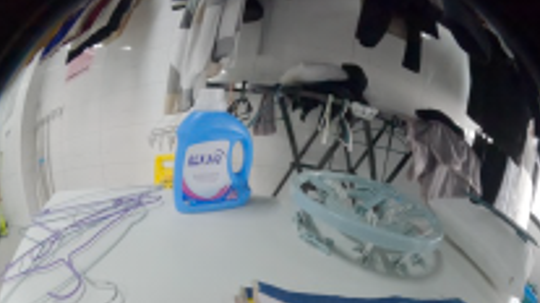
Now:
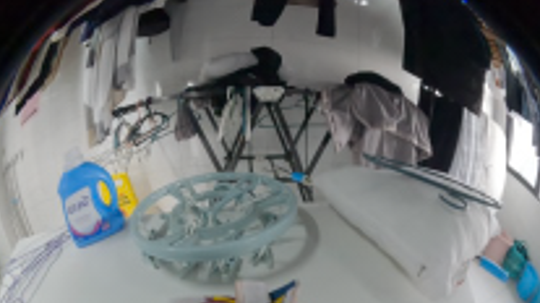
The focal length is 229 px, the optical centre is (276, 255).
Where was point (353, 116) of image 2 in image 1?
[430, 150]
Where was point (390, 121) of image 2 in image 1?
[457, 160]
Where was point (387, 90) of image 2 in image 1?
[455, 131]
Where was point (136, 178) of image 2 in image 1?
hidden
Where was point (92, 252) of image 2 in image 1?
[213, 219]
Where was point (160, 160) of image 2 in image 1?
hidden
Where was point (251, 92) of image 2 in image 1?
[348, 106]
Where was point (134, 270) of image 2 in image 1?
[299, 250]
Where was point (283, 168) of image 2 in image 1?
hidden
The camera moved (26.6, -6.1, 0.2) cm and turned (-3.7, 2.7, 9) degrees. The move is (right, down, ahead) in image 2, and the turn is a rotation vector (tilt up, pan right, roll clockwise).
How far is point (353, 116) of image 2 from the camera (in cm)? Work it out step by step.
Same point in image 1: (430, 150)
Lens distortion: too large to triangulate
Estimated depth ≈ 78.8 cm
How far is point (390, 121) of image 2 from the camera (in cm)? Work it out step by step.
Same point in image 1: (457, 160)
Lens distortion: too large to triangulate
Estimated depth ≈ 76.2 cm
